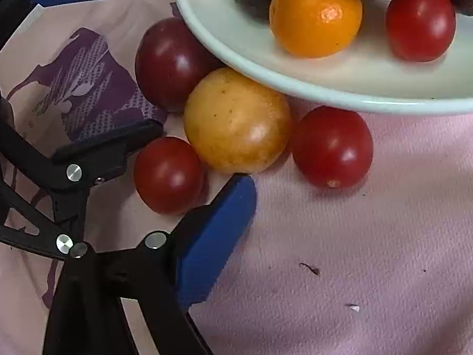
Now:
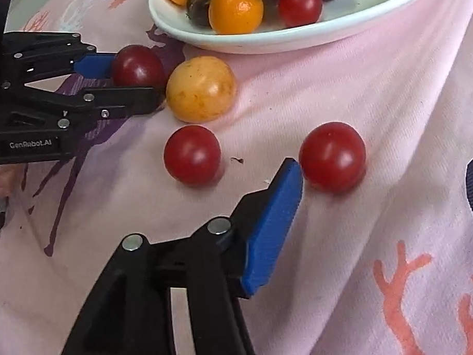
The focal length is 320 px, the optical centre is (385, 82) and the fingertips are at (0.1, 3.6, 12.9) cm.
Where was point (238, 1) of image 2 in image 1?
[324, 5]
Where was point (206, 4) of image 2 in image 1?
out of view
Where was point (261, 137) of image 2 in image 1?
[347, 243]
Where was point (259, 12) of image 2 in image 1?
[354, 25]
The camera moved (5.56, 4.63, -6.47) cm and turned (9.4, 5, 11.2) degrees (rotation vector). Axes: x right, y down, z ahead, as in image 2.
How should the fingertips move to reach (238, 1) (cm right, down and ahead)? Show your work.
Same point in image 1: (324, 5)
Lens distortion: too large to triangulate
Depth by eye ~ 17.8 cm
Right of the camera ~ -9.1 cm
Down from the camera ~ -5.0 cm
Offset = (right, down, depth) - fingertips = (-9.1, -5.0, 17.8) - (0.1, 3.6, 12.9) = (-9.2, -8.6, 4.9) cm
Would closing now pinch that exact spot? no
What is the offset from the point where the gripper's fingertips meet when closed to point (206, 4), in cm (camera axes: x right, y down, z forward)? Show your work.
Same point in image 1: out of view, so can't triangulate
Depth by eye ~ 19.5 cm
Right of the camera ~ -12.6 cm
Down from the camera ~ -5.5 cm
Offset = (right, down, depth) - fingertips = (-12.6, -5.5, 19.5) - (0.1, 3.6, 12.9) = (-12.7, -9.1, 6.6) cm
Would closing now pinch that exact spot? no
